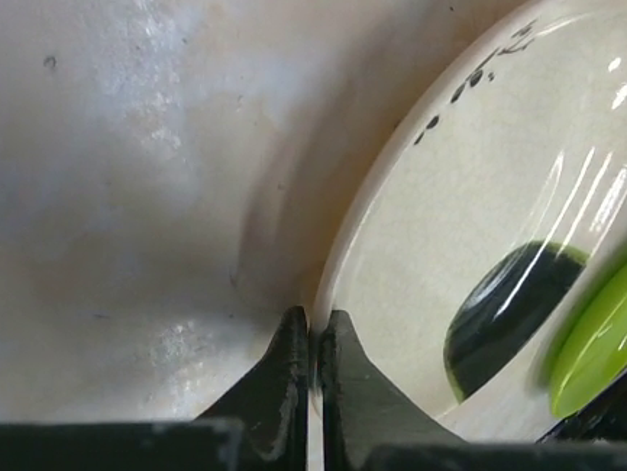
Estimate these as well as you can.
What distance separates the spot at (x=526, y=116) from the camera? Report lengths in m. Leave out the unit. 0.166
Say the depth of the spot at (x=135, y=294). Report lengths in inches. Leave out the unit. 4.5
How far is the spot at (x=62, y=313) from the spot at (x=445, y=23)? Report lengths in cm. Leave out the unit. 10.1
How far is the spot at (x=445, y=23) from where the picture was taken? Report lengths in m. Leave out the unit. 0.128
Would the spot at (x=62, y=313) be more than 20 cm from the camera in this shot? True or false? false
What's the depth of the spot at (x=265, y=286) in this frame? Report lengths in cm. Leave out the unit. 13.8
